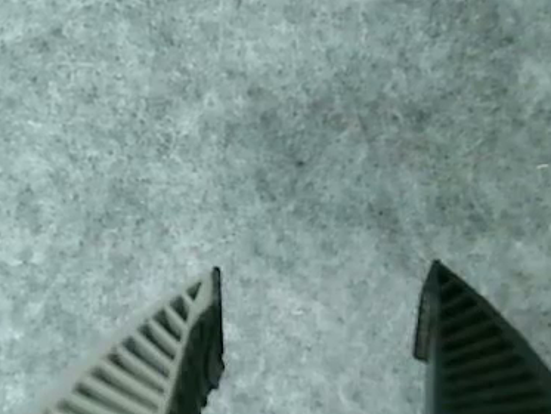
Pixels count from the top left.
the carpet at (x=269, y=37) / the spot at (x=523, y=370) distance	10.2cm
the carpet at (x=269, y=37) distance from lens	16.6cm
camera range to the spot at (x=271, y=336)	17.5cm
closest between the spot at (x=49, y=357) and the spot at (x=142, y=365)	the spot at (x=142, y=365)
